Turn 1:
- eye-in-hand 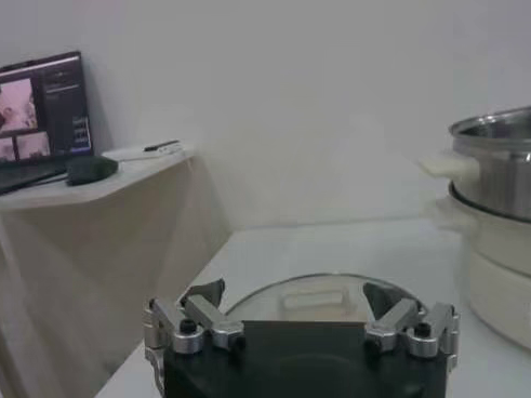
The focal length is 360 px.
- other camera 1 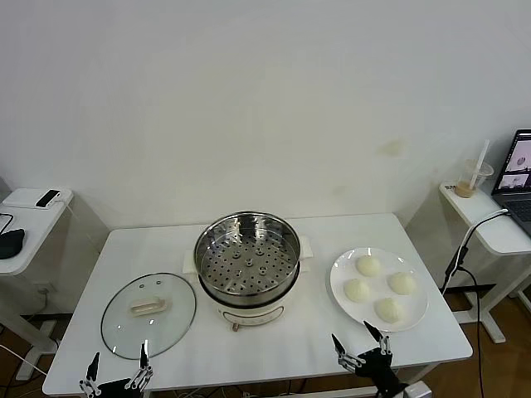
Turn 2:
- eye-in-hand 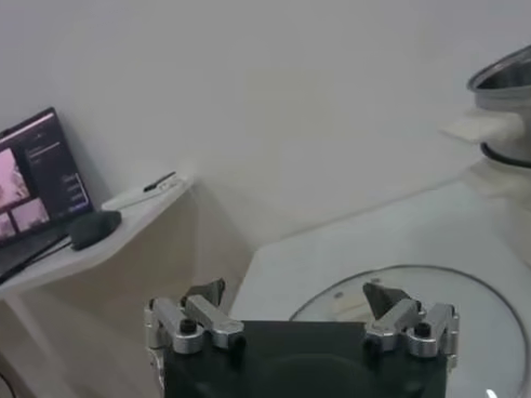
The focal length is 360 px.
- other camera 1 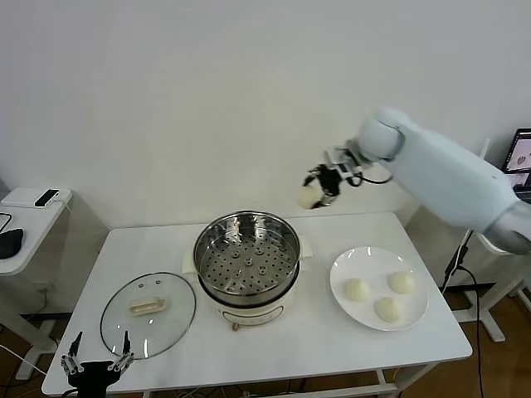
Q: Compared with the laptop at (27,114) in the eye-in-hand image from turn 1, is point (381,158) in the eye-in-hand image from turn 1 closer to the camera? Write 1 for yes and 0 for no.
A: 1
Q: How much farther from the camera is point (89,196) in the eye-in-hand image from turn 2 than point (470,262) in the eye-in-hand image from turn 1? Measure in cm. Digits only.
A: 42.5
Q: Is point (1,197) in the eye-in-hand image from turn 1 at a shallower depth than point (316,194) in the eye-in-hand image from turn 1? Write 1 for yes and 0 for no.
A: 1
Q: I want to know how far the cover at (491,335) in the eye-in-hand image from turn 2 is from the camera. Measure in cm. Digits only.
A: 34.9
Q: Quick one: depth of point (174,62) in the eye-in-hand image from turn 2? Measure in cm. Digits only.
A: 71.6
